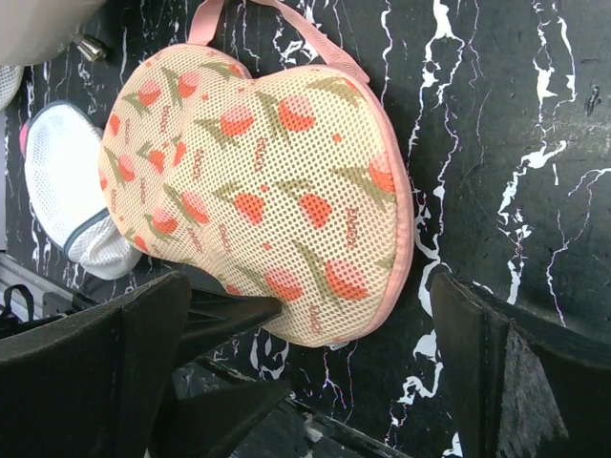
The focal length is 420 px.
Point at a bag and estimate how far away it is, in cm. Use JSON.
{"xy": [256, 183], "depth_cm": 25.6}
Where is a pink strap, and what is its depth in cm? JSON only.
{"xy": [335, 56], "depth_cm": 27.8}
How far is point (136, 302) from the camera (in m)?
0.11
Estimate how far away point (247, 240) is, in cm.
26.6
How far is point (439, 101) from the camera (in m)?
0.25
